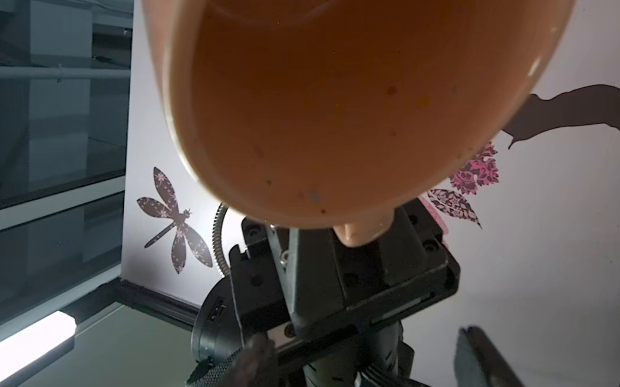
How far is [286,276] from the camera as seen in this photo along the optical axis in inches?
6.74

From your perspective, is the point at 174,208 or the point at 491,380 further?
the point at 174,208

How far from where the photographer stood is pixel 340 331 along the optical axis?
0.179 metres

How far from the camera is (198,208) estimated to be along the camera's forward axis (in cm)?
81.6

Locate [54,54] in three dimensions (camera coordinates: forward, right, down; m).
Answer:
(2.120, -1.275, -0.675)

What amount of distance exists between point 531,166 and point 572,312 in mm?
219

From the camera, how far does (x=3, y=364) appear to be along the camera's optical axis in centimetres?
69.8

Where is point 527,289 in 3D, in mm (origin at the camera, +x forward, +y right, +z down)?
(605, 339, 138)

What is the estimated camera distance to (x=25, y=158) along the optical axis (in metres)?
2.161

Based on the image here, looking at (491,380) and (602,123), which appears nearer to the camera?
(491,380)

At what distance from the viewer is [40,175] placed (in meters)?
2.252

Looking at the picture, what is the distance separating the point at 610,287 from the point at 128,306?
87.8cm

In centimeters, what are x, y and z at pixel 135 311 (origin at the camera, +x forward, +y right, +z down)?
(90.1, -33.9, 21.0)

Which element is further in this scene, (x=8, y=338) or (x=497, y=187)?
(x=8, y=338)

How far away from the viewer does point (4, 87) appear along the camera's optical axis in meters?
2.099

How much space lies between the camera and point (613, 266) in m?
0.544

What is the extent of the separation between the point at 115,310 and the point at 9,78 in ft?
5.566

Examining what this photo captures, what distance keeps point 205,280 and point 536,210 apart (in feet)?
2.042

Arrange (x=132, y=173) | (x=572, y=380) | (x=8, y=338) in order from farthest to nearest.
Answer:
(x=132, y=173)
(x=8, y=338)
(x=572, y=380)

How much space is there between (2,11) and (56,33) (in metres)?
0.213

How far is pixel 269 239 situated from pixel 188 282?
71.7 cm

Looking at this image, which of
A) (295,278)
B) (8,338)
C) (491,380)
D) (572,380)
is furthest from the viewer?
(8,338)

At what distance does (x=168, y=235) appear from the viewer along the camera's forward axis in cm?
86.3
